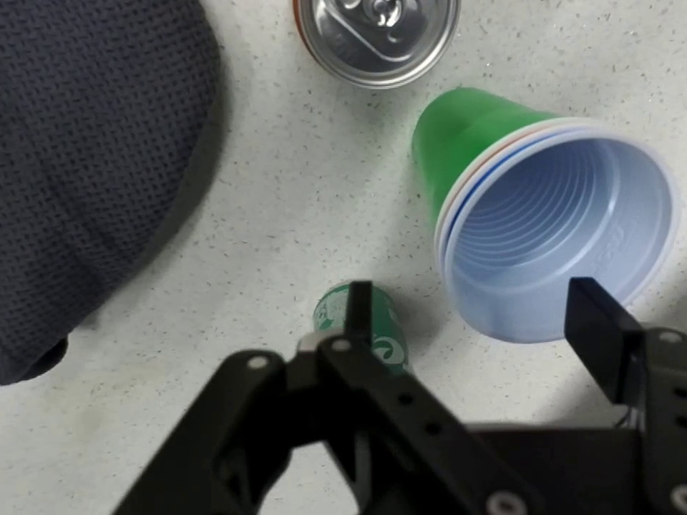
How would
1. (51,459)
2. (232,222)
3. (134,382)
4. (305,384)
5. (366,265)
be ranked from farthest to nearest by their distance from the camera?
(51,459) → (134,382) → (366,265) → (232,222) → (305,384)

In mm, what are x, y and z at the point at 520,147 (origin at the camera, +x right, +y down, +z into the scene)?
(61, -38, 176)

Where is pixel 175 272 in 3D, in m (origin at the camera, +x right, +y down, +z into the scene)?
(-0.105, 0.009, 0.337)

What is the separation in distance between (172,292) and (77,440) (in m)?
0.158

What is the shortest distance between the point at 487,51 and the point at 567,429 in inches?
9.43

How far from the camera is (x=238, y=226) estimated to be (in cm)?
32.4

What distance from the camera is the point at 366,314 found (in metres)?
0.142

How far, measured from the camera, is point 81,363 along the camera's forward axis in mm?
368

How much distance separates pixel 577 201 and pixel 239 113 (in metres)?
0.179

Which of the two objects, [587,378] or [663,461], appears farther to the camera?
[587,378]

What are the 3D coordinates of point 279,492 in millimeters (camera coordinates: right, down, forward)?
(-56, 207, 466)

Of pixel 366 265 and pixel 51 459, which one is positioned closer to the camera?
pixel 366 265

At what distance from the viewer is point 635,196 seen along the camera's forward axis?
202 millimetres

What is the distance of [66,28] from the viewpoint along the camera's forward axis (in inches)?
8.86

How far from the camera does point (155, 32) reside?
0.229 meters

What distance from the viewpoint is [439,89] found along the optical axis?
11.46 inches

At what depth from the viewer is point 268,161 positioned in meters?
0.304

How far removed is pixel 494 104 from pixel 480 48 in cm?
6.0

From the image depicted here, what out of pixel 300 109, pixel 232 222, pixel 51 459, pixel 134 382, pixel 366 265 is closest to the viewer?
pixel 300 109

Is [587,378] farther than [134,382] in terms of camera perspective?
Yes

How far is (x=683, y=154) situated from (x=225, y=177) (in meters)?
0.289

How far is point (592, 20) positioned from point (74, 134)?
10.54 inches

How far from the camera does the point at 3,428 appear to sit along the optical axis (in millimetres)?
392
